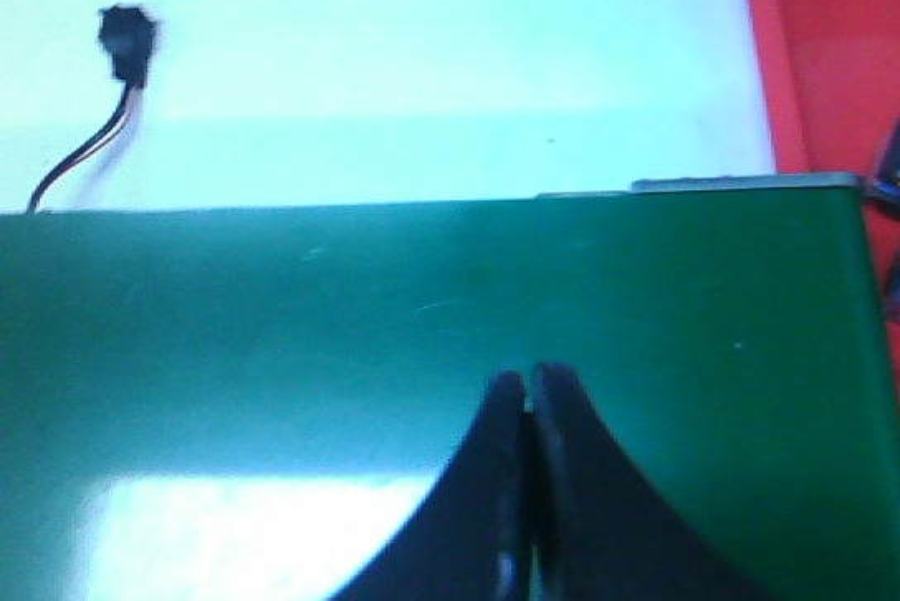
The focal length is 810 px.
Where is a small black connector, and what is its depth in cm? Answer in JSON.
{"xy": [126, 30], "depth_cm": 37.7}
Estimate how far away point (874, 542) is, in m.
0.234
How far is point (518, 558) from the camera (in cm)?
7.1
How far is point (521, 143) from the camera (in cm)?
36.6
